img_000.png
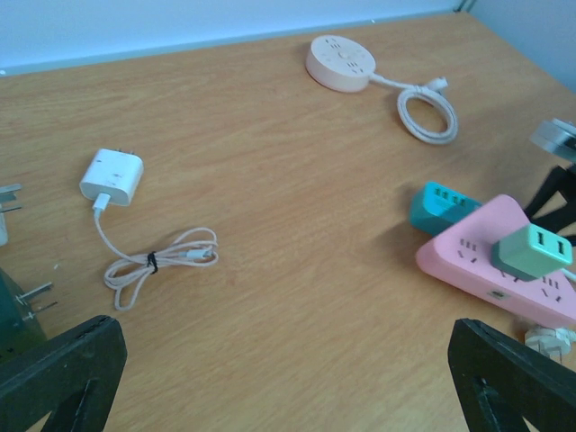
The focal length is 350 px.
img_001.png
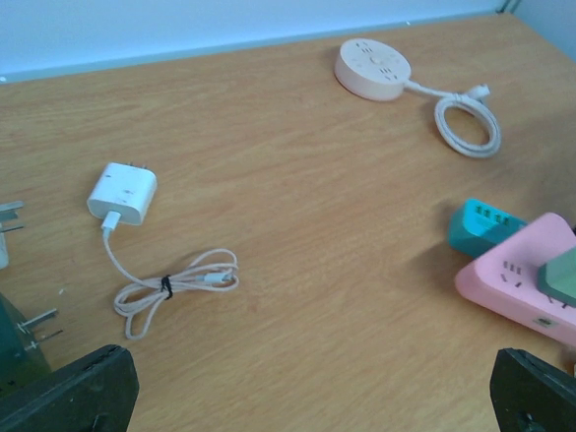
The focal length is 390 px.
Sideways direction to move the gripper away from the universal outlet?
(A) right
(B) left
B

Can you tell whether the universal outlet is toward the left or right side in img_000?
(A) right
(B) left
A

